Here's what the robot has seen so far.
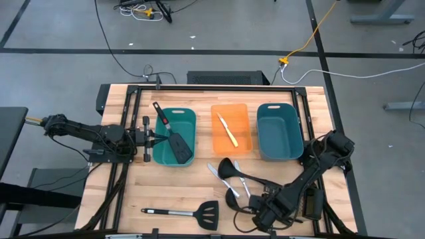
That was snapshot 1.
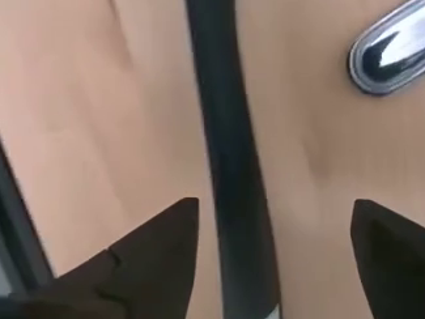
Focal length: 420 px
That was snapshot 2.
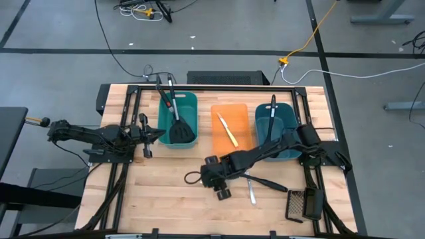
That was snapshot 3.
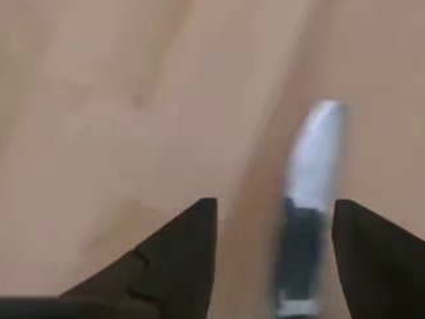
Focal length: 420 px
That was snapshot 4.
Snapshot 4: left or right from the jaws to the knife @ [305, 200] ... right
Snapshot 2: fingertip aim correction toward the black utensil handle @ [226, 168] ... 1.5 cm to the left, 0.5 cm up
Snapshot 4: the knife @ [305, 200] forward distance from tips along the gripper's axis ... 4.8 cm
